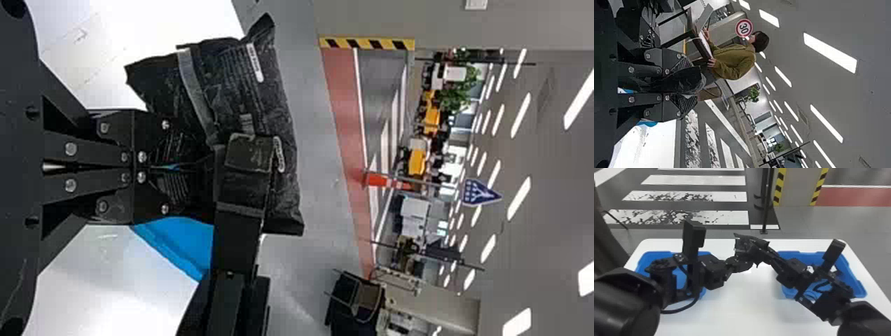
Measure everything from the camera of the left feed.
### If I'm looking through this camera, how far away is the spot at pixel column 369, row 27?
2.35 meters

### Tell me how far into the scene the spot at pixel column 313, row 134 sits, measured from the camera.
2.90 meters

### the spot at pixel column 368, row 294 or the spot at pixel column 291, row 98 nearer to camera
the spot at pixel column 291, row 98

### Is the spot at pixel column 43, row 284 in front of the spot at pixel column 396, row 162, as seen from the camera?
yes

